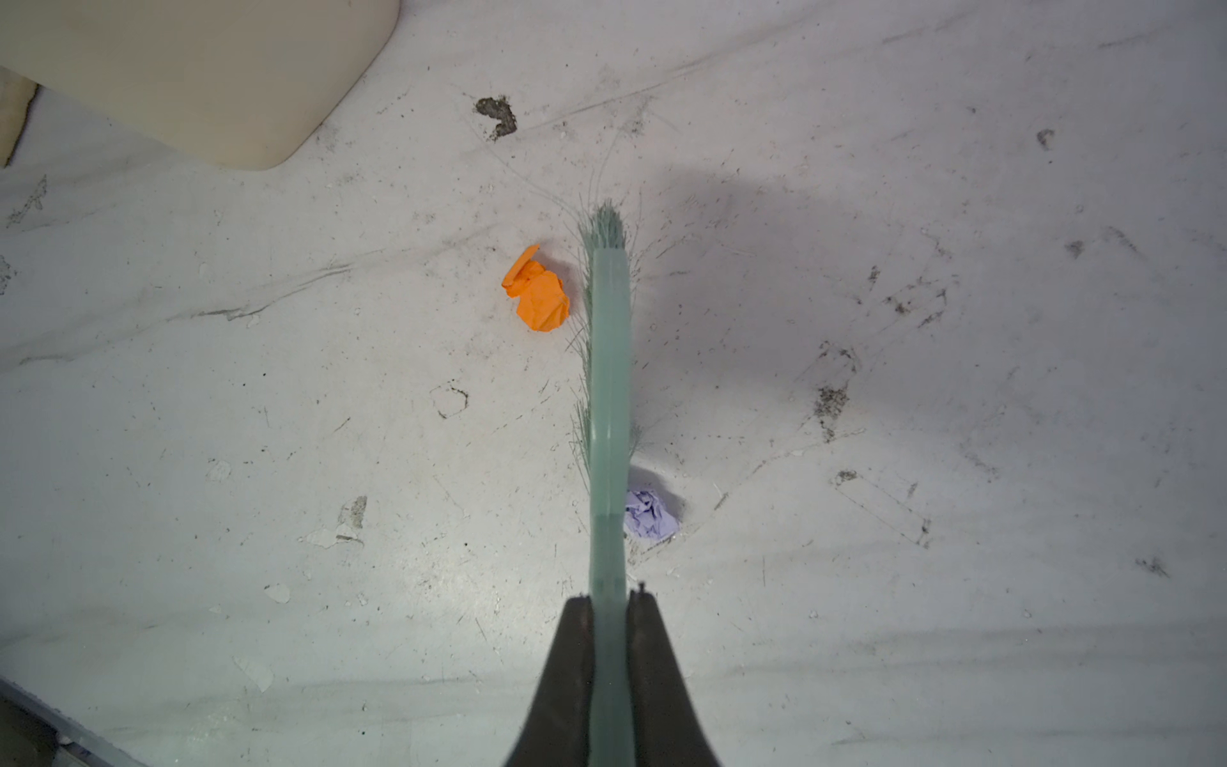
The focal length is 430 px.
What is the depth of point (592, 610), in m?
0.086
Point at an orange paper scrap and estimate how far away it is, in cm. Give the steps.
Location: (530, 280)
Endpoints: (517, 261), (557, 326)
Size in the image = √((557 − 517)² + (326 − 261)²) = 76 px
Physical size ≈ 4.2 cm
Distance from the camera = focal length × physical size / size in the image = 430 × 4.2 / 76 = 23.8 cm
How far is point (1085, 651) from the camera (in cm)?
20.3
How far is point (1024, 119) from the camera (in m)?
0.226
